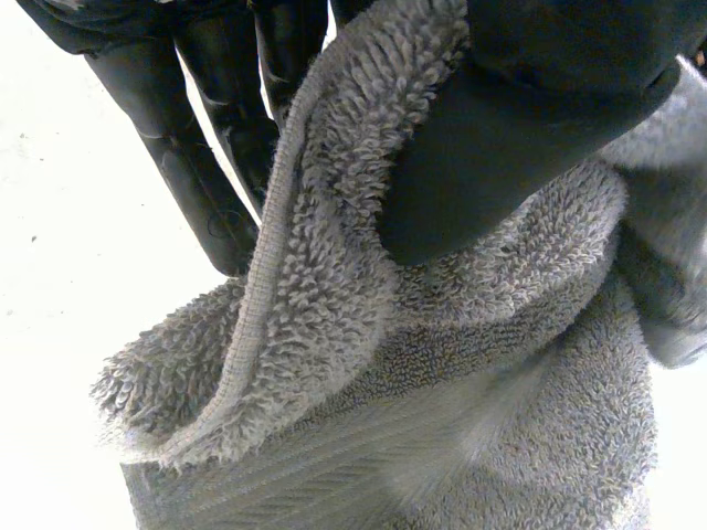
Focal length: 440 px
In this image, the depth of the surface at (86, 192) is roughly 553 mm.
The distance between the lens and the surface at (19, 94) is 501 mm.
The surface at (67, 328) appears at a camera distance of 523 mm.
Looking through the camera, the surface at (145, 286) is about 571 mm away.
The distance from the camera to the surface at (157, 251) is 609 mm.
The depth of the surface at (138, 195) is 584 mm.
From the surface at (67, 328) to the surface at (157, 251) it is 148 mm.
The surface at (118, 200) appears at a camera distance of 574 mm.
